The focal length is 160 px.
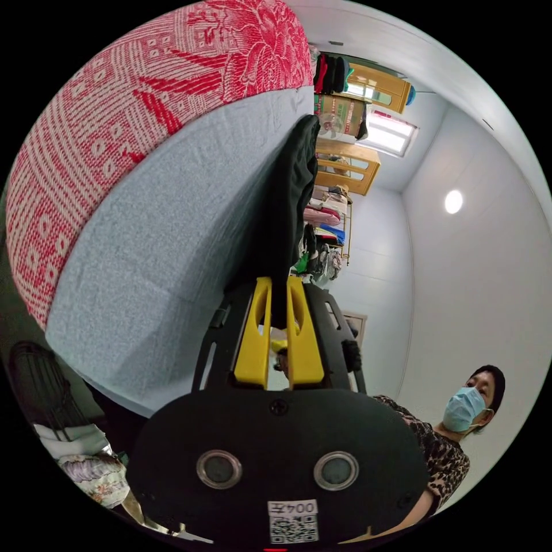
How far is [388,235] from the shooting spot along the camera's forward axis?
304.1 cm

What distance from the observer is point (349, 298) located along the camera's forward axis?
9.481 feet

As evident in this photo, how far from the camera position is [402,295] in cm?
278.0

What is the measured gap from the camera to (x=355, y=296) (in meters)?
2.884

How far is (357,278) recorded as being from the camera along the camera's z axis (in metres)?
2.943

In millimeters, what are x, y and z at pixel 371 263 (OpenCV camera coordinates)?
(1845, -363, 2969)

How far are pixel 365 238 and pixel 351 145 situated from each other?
2.005m

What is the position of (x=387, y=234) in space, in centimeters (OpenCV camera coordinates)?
(237.3, -101.7, 304.6)

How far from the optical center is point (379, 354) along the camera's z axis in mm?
2599

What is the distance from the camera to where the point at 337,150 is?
247.2 cm

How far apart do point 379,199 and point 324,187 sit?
1413 millimetres

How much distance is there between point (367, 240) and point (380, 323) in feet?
5.555

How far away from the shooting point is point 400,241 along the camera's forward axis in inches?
117.88

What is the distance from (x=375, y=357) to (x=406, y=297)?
4.589 ft

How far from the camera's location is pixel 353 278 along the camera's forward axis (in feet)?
9.673

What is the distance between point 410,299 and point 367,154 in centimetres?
310.4

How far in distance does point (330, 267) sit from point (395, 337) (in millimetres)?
1990

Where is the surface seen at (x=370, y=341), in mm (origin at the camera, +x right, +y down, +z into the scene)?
(1707, 1132, 2678)
